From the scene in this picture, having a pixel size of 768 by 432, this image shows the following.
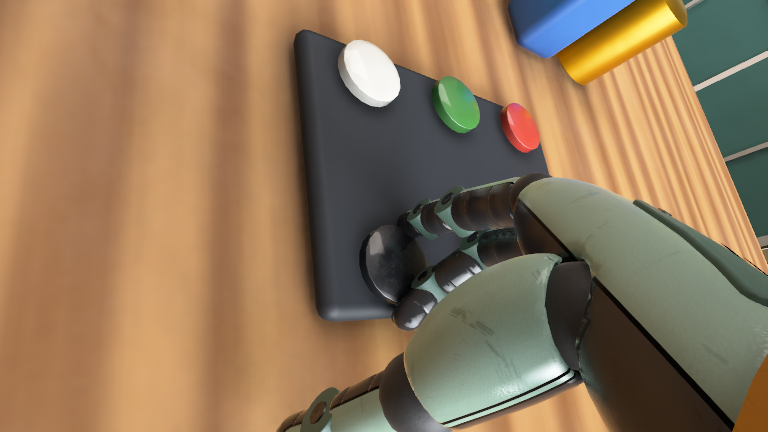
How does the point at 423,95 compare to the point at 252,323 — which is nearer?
the point at 252,323

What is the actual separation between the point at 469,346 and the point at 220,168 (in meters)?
0.118

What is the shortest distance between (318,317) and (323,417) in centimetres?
5.9

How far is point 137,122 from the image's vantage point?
148mm

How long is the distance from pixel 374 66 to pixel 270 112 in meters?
0.052

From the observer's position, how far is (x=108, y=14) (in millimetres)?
154

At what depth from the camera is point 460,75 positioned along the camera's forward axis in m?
0.284

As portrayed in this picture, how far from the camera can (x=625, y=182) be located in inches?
15.56

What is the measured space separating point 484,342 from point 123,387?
0.102 metres

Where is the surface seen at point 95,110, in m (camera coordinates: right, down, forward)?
(-0.092, -0.034, 0.141)

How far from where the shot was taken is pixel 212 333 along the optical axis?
0.140 metres

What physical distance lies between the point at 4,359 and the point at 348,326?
101 millimetres

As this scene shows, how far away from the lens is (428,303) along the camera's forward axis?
6.43 inches

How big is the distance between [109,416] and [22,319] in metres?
0.033

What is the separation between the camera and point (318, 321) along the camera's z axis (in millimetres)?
164

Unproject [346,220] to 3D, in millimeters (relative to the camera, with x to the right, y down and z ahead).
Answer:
(-15, 2, 173)

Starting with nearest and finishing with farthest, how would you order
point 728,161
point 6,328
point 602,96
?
point 6,328, point 602,96, point 728,161

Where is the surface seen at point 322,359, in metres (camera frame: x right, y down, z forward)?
(-0.022, 0.052, 0.160)

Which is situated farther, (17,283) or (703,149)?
(703,149)

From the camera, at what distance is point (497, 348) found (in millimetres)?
75

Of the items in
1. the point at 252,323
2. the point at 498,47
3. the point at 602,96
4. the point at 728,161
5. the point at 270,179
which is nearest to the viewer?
the point at 252,323

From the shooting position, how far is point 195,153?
157 millimetres

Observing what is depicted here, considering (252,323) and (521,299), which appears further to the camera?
(252,323)
